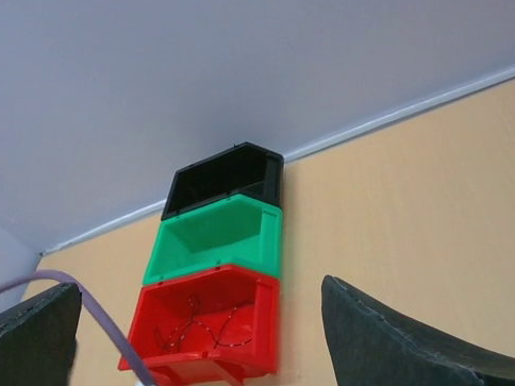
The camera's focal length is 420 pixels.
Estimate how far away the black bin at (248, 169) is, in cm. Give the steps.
Actual span: about 17.9 cm
Edge pixels: (173, 184), (281, 172)
Span in the image = sqrt((281 - 173)^2 + (184 - 172)^2) = 109 px
Depth = focal length * actual span / span in the image = 420 * 17.9 / 109 = 69.0 cm
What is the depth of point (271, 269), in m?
0.516
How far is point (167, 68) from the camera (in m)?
0.628
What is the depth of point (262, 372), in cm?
46.1
